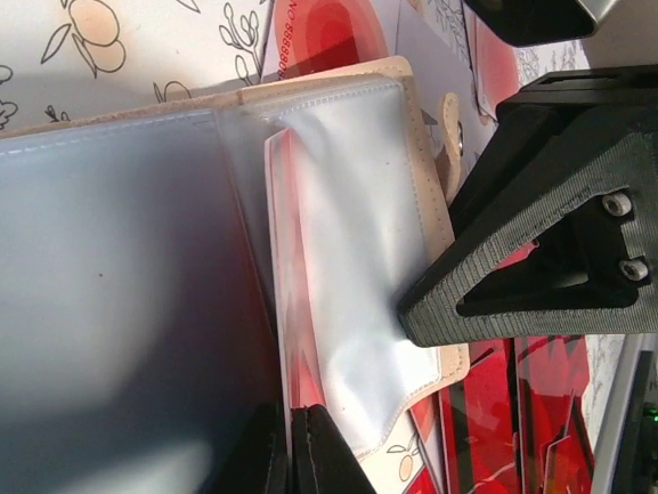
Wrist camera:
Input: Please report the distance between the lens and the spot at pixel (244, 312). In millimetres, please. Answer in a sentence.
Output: Along the camera's viewing axis, the spot at pixel (244, 312) is 102 mm out.
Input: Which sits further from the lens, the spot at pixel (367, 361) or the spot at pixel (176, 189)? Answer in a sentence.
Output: As for the spot at pixel (176, 189) and the spot at pixel (367, 361), the farther away is the spot at pixel (367, 361).
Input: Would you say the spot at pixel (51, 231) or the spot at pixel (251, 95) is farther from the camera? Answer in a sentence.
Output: Comparing the spot at pixel (251, 95) and the spot at pixel (51, 231), the more distant object is the spot at pixel (251, 95).
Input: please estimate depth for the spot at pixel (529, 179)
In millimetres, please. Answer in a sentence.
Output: The distance between the lens and the spot at pixel (529, 179) is 136 mm.
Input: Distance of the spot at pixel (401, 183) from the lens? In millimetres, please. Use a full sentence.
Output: The distance between the camera and the spot at pixel (401, 183) comes out to 139 mm.
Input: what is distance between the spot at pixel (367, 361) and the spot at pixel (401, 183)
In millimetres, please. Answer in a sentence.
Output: A string stretched from the spot at pixel (367, 361) to the spot at pixel (401, 183) would measure 50 mm.
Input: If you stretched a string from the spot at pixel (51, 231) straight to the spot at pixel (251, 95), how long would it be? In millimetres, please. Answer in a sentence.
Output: distance from the spot at pixel (51, 231) to the spot at pixel (251, 95) is roughly 56 mm
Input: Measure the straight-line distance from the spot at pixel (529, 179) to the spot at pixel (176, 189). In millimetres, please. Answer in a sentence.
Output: The spot at pixel (176, 189) lies at a distance from the spot at pixel (529, 179) of about 94 mm.
